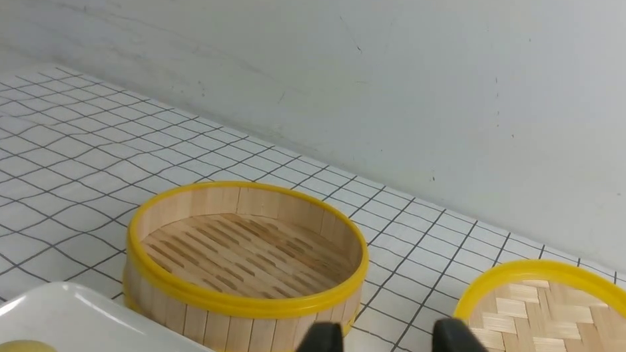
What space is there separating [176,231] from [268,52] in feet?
1.336

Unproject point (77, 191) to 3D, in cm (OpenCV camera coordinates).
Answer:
(-27.2, 1.9, 73.1)

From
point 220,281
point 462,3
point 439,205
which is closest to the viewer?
point 220,281

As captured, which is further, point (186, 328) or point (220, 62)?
point (220, 62)

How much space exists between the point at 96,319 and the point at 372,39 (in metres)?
0.526

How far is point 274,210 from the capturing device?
2.213ft

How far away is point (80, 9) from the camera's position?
1.100 metres

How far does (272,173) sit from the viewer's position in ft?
2.870

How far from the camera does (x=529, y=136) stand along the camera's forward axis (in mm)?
781

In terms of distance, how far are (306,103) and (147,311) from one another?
1.619ft

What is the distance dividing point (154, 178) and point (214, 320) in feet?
1.167

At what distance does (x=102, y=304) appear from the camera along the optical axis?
51.8 cm

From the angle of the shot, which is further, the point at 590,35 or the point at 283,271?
the point at 590,35

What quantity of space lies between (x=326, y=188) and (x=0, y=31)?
753 millimetres

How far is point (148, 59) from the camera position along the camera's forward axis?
3.476ft

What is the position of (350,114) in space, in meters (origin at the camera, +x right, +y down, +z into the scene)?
(0.056, -0.092, 0.902)

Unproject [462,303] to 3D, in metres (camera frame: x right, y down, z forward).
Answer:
(0.134, 0.115, 0.531)

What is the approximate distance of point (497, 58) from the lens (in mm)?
771

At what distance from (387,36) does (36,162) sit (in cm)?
47.9

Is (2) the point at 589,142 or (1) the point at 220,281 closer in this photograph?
(1) the point at 220,281

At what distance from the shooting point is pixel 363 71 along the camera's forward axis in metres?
0.871

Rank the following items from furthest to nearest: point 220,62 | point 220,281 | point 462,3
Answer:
1. point 220,62
2. point 462,3
3. point 220,281

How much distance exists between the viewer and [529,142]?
783mm
